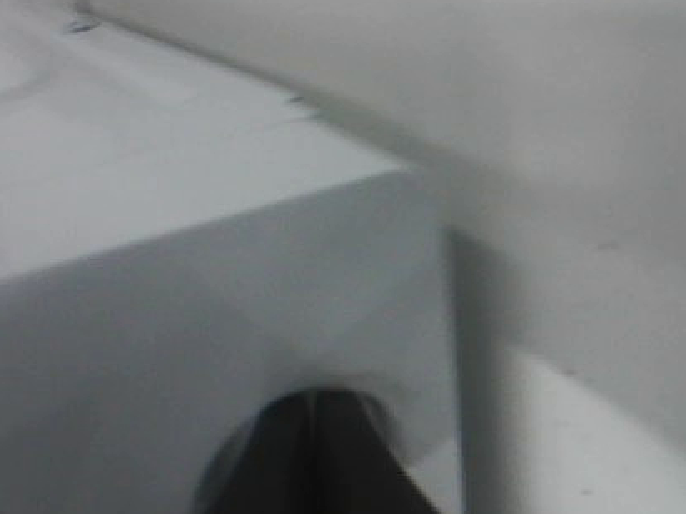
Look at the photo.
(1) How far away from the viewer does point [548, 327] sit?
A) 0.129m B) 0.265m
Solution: A) 0.129m
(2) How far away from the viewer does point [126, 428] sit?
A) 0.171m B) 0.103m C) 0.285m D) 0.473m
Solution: B) 0.103m
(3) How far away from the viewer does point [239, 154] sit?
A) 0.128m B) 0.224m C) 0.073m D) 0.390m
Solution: A) 0.128m
